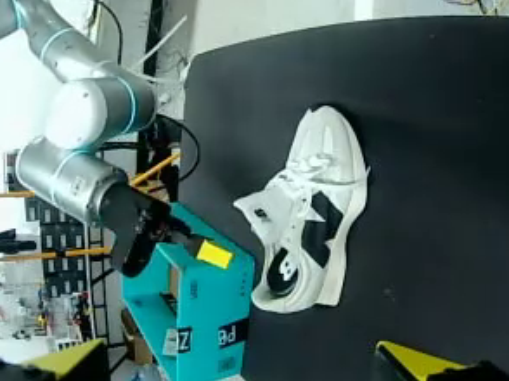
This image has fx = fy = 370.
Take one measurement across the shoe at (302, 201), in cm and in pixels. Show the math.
Physical size ≈ 23.1 cm
Edges: (292, 146), (323, 304)
Size in pixels = √((323 − 292)² + (304 − 146)²) = 161 px
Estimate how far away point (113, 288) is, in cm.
360.2
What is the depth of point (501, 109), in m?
0.289
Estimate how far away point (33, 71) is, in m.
2.630
